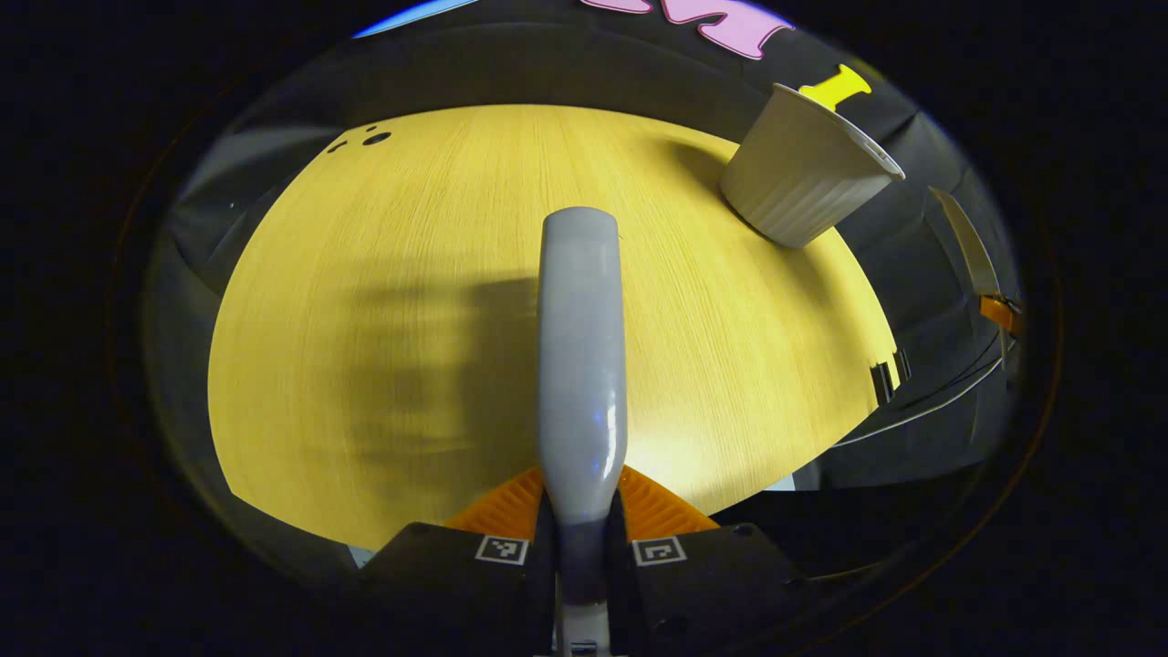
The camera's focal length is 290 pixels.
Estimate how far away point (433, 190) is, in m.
0.24
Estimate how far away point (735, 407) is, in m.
0.22
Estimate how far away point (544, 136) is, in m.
0.30
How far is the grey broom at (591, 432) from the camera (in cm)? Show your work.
Actual size ≈ 3.1 cm
Edge pixels: (537, 432), (627, 432)
Size in the image = 627 - 537 = 90 px
Depth = focal length × actual size / size in the image = 290 × 3.1 / 90 = 10.0 cm
